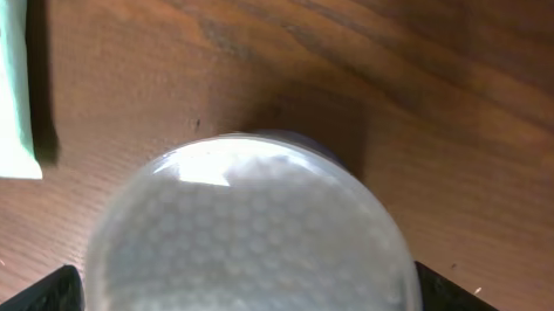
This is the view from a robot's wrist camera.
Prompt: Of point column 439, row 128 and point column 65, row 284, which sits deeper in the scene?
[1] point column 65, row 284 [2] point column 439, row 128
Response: [2] point column 439, row 128

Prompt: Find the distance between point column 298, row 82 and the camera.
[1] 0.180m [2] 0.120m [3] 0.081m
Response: [1] 0.180m

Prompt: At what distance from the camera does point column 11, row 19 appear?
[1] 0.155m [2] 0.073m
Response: [1] 0.155m

